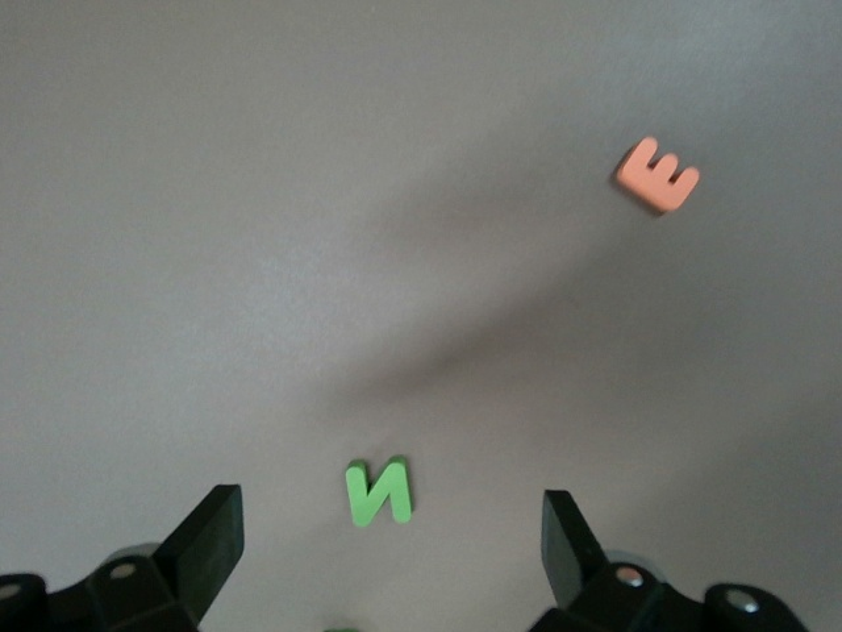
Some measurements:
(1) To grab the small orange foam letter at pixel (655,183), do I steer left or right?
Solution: Right
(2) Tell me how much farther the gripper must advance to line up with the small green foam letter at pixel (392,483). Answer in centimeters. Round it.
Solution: 9 cm
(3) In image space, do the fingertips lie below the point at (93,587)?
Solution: No
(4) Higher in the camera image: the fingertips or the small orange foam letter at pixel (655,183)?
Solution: The small orange foam letter at pixel (655,183)
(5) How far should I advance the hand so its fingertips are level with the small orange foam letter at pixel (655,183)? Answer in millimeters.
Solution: 74 mm
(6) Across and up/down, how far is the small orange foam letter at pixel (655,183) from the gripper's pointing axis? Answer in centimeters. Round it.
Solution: Right by 11 cm and up by 12 cm
